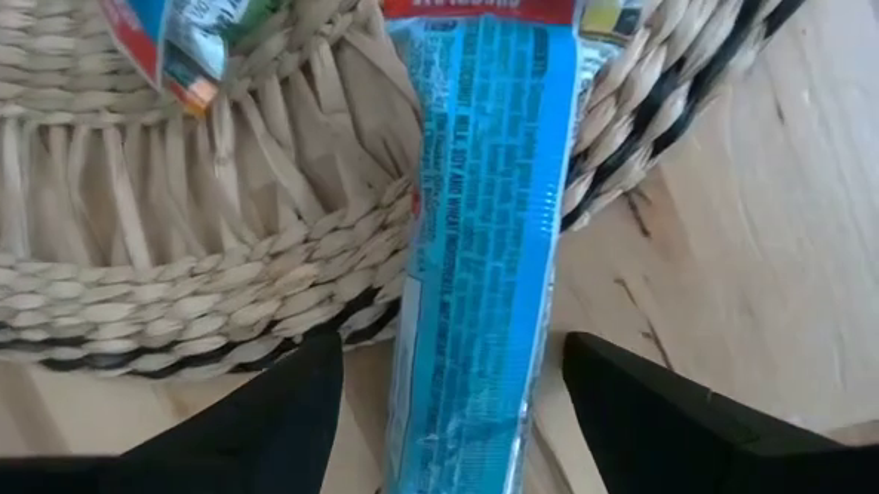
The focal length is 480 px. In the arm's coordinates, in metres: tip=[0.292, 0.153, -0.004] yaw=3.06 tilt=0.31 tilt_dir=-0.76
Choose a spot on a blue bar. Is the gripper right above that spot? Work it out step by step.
Blue bar: at (479, 267)
Going straight down, the gripper lands at: (458, 349)
Offset right in the picture ≈ 0.006 m
Offset up in the picture ≈ 0.022 m
Picture right, in the arm's axes = (cos(yaw), sin(yaw)) = (cos(3.06), sin(3.06)) = (-0.997, 0.082)
Picture up, in the arm's axes = (-sin(yaw), cos(yaw)) = (-0.082, -0.997)
Move = offset right × picture right + offset up × picture up = 0.006 × (-0.997, 0.082) + 0.022 × (-0.082, -0.997) = (-0.008, -0.021) m
Target = tip + move = (0.292, 0.153) + (-0.008, -0.021) = (0.284, 0.132) m
Length of the move = √((-0.008)² + (-0.021)²) = 0.022 m
Lined up (within 0.02 m)? 0.022 ≥ 0.02, so no
